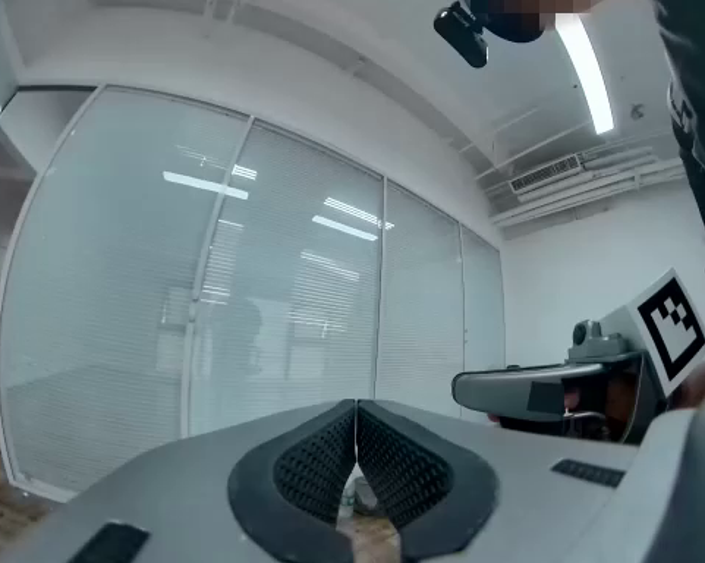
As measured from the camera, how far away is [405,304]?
1670 mm

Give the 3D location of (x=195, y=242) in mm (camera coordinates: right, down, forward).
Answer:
(-792, -204, 983)

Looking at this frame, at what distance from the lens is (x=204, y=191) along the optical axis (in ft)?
3.41

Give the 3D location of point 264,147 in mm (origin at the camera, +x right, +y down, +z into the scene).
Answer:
(-572, -881, 1279)

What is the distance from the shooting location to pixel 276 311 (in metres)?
1.16

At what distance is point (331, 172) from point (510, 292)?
2907 mm

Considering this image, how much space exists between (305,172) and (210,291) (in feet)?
3.20

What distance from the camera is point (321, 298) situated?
131.6 centimetres

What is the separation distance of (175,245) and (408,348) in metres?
1.62

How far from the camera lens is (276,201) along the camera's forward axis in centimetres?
126.8

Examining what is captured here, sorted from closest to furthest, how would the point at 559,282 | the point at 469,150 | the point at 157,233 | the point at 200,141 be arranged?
the point at 157,233
the point at 200,141
the point at 559,282
the point at 469,150

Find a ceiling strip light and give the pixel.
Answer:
(588, 66)

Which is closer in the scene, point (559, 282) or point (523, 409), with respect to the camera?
point (523, 409)

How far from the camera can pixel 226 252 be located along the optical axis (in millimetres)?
1067

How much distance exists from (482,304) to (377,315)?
64.10 inches

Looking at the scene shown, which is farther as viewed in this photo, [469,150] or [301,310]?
[469,150]

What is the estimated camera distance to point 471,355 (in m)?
2.08

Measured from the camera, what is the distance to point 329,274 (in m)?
1.37
